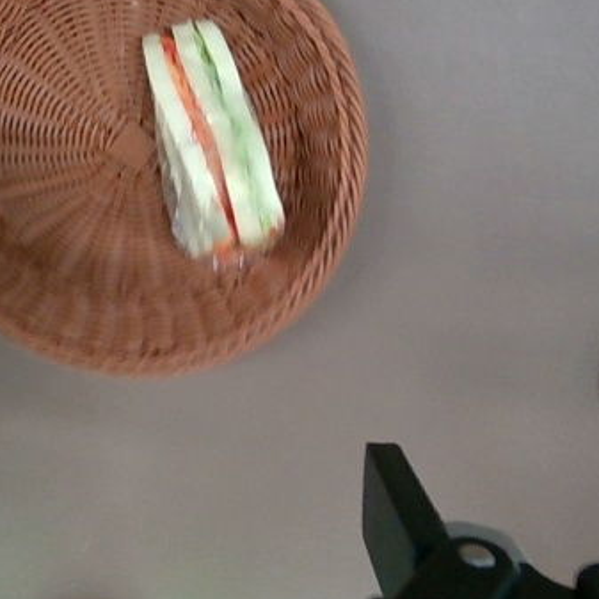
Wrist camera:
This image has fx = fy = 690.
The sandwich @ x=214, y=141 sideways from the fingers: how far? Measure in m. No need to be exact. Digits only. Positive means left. -0.01
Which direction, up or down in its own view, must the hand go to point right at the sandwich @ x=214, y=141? up
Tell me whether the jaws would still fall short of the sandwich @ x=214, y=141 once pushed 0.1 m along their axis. Yes
